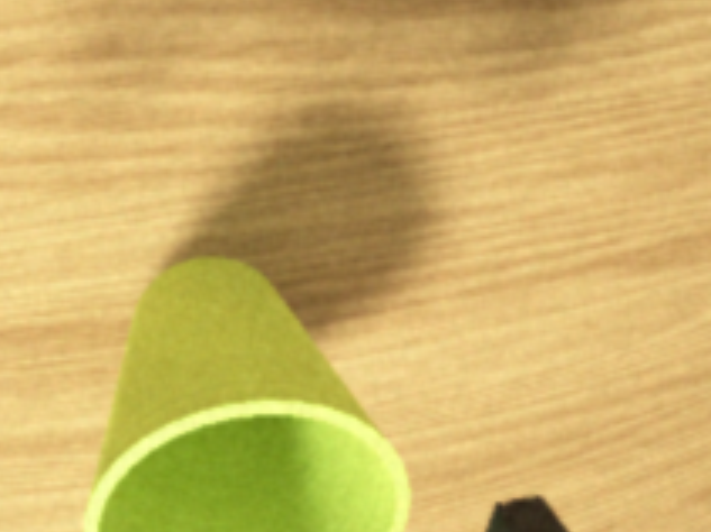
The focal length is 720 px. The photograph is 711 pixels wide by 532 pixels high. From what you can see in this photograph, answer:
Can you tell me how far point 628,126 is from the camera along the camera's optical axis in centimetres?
25.5

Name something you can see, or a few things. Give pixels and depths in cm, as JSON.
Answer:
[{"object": "cup", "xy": [237, 483], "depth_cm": 20.6}]

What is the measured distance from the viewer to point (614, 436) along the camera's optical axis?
31.9 centimetres

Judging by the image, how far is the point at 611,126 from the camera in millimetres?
253

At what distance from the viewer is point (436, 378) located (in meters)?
0.27

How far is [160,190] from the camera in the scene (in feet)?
0.70

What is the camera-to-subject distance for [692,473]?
0.35 meters

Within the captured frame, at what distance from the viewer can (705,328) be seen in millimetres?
310

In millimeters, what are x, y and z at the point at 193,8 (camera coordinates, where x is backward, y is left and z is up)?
(-195, 44, 74)

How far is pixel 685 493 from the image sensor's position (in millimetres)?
359
